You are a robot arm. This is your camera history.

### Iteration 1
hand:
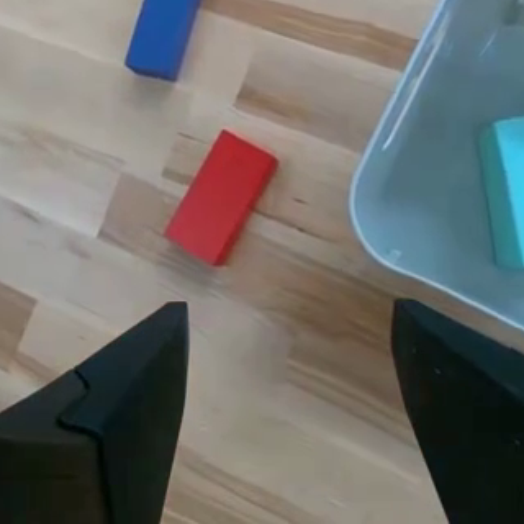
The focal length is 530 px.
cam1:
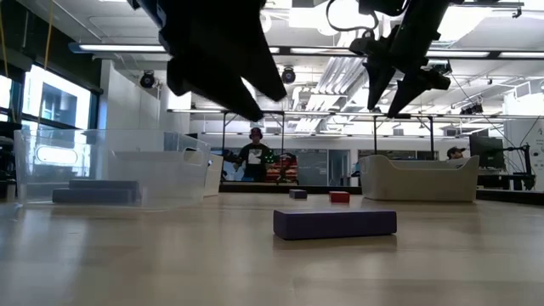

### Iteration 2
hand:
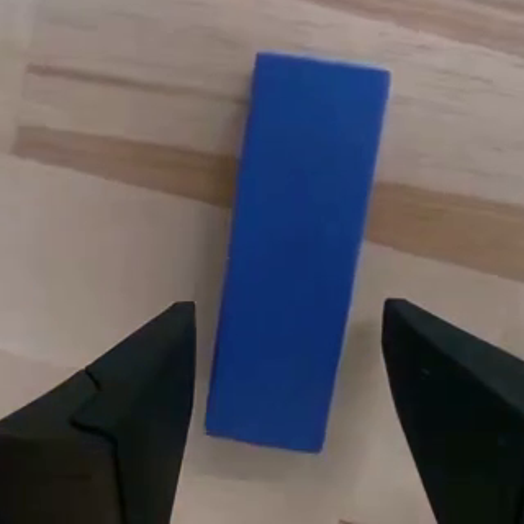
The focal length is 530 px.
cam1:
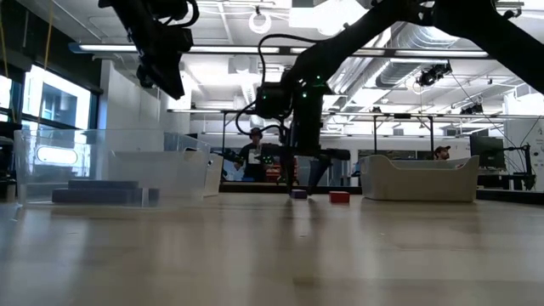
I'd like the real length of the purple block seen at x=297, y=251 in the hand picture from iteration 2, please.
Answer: 75mm
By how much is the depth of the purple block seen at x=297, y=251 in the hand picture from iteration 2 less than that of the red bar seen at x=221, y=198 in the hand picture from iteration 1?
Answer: 158mm
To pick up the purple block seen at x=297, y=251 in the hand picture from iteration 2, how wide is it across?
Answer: 24mm
